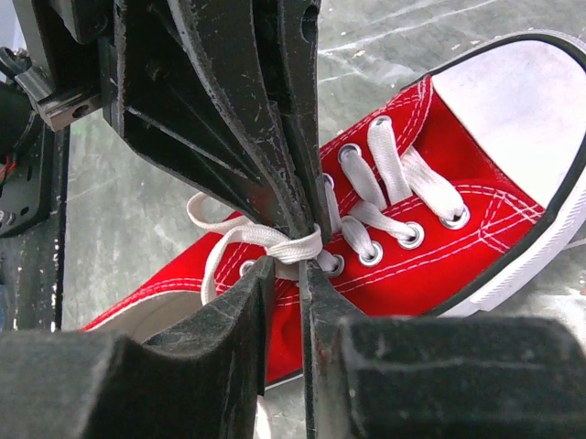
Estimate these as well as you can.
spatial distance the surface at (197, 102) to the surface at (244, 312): 0.069 metres
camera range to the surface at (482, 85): 0.137 metres
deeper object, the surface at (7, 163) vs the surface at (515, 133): the surface at (7, 163)
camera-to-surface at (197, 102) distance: 0.124 metres
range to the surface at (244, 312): 0.090 metres
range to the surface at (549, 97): 0.126 metres
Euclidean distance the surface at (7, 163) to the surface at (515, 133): 0.386 metres
